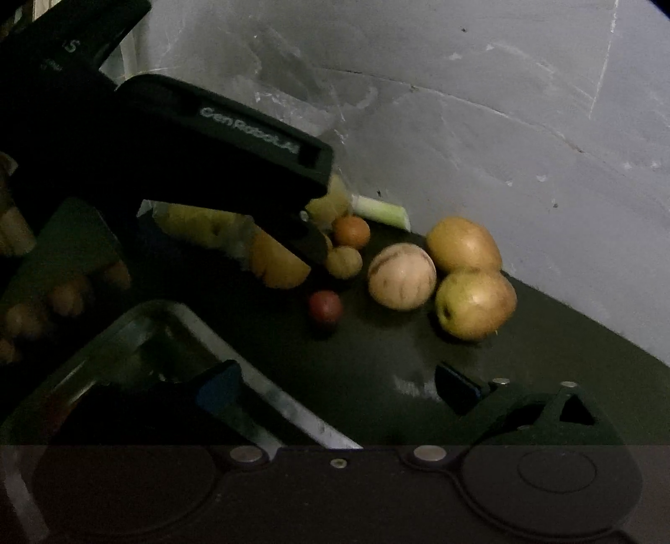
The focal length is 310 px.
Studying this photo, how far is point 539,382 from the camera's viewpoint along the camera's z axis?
19.8 centimetres

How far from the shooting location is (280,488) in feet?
0.149

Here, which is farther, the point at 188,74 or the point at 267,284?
the point at 188,74

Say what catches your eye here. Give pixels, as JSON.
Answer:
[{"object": "shiny metal tray", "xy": [235, 356]}]

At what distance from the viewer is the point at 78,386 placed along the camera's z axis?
14.9 centimetres

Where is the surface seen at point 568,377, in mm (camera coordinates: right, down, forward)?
(186, 71, 202)

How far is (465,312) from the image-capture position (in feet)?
0.647

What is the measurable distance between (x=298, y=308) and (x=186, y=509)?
0.191 metres

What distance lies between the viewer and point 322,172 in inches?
3.91

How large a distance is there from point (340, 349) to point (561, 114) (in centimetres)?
25.7

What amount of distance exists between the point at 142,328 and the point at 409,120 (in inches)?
10.70

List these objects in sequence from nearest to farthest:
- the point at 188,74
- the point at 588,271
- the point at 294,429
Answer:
the point at 294,429 < the point at 588,271 < the point at 188,74

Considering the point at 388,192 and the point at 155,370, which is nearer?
the point at 155,370

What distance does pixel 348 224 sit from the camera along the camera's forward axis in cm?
26.3

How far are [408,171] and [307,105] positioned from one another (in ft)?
0.381

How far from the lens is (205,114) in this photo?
8.3 centimetres

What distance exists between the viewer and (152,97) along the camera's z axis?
7.2 centimetres

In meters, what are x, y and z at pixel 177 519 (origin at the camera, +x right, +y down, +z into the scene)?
(-0.025, 0.035, 0.034)
